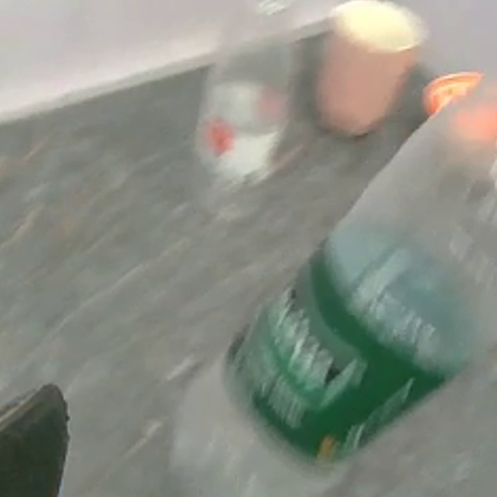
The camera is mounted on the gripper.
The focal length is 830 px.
Question: Which horizontal direction does the bottle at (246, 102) take toward the dark green label in this image, right or left?
Answer: right

Question: Using the dark green label as the anchor, which vertical direction in the image is the bottle? Answer up or down.
Answer: up

Question: Is the dark green label narrow enough to grasp if the fingers open to 90 mm? Yes or no?
Answer: yes

